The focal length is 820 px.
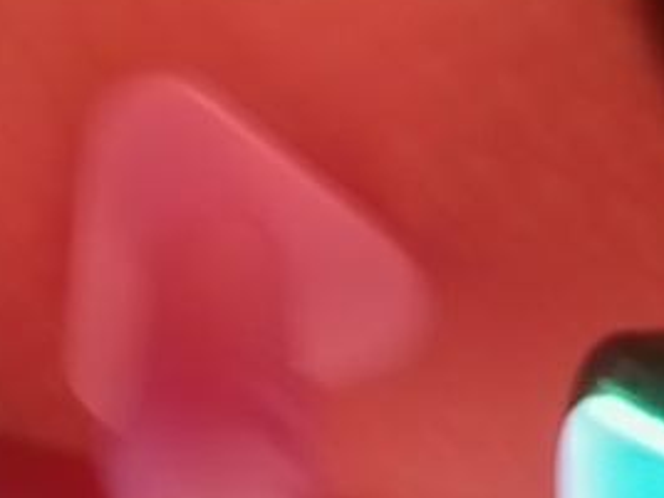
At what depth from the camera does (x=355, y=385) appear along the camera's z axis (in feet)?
0.406

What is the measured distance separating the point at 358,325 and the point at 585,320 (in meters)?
0.038

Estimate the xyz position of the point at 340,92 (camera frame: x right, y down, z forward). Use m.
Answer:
(0.001, -0.021, 0.109)

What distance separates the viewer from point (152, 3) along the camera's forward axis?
10.3 cm

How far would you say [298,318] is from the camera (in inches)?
4.14

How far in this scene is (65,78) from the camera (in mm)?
105

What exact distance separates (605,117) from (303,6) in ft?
0.145

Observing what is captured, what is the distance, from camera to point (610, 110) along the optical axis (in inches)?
4.45

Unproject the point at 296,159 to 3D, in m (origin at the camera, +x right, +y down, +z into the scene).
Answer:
(-0.004, -0.011, 0.101)

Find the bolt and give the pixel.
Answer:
(214,340)

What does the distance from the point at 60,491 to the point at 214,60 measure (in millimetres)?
67

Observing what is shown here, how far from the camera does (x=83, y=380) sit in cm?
11.7

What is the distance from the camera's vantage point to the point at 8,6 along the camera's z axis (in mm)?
101

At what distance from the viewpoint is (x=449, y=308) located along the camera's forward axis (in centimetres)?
12.1

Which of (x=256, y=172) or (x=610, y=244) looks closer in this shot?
(x=256, y=172)

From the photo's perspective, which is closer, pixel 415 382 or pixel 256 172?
pixel 256 172

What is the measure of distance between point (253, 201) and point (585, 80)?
0.048 metres
